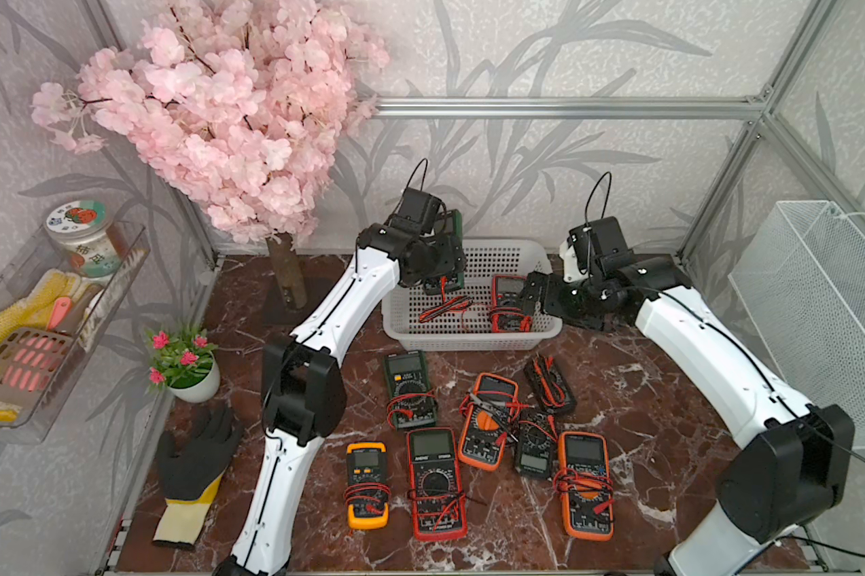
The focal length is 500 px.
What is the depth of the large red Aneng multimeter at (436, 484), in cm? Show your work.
Opposite edges: (411, 486), (461, 481)
Actual span: about 8.5 cm
Apparent span = sqrt((461 - 411)^2 + (486 - 481)^2) = 50 px
Depth = focal length * actual span / apparent span = 500 * 8.5 / 50 = 85.0 cm
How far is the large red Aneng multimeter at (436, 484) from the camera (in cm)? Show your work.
Opposite edges: (431, 427), (441, 541)
Actual span: about 18.7 cm
Apparent span = sqrt((441 - 431)^2 + (541 - 427)^2) = 114 px
Depth = focal length * actual span / apparent span = 500 * 18.7 / 114 = 82.0 cm
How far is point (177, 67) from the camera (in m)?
0.532
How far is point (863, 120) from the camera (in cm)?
78.0
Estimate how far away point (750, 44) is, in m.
0.893
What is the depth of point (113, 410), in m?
0.914
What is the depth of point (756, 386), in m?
0.484
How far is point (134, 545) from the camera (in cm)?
82.1
